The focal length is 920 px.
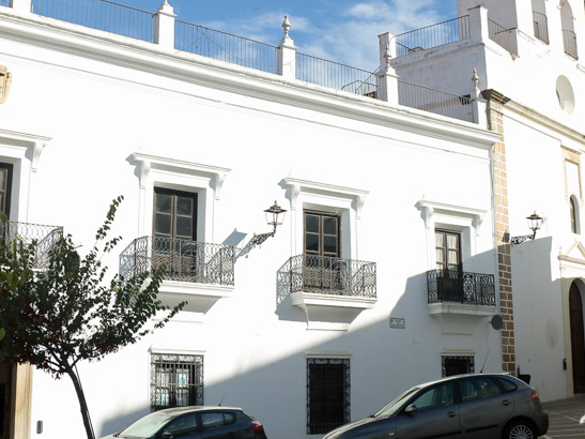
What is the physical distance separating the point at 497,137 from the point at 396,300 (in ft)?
19.0

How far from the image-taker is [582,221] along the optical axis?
91.0ft

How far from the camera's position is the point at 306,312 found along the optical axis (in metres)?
19.7

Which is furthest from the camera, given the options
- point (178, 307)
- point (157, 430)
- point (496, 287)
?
point (496, 287)

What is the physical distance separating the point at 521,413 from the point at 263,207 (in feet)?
24.4

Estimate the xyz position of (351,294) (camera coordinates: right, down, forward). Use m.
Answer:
(1.29, 1.64, 20.19)

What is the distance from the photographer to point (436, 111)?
25.1 meters

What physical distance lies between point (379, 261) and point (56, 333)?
12128 millimetres

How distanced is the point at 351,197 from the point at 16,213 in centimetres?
782

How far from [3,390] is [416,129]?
11.3 meters

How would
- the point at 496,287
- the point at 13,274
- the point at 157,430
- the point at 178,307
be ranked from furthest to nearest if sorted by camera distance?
the point at 496,287, the point at 157,430, the point at 178,307, the point at 13,274

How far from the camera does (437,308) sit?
21699mm

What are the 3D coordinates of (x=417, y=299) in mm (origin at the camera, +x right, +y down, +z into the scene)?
(2945, 1868, 21759)

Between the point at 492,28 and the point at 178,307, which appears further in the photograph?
the point at 492,28

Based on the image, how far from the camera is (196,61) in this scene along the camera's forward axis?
18.8m

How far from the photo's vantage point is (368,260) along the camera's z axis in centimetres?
2085

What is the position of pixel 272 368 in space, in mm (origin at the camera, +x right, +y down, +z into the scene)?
(-424, 3087, 19184)

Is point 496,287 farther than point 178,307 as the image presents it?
Yes

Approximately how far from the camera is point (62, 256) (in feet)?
33.4

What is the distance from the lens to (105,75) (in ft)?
58.2

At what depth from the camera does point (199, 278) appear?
1796cm

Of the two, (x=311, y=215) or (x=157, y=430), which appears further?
(x=311, y=215)

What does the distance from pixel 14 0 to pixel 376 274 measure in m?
9.84
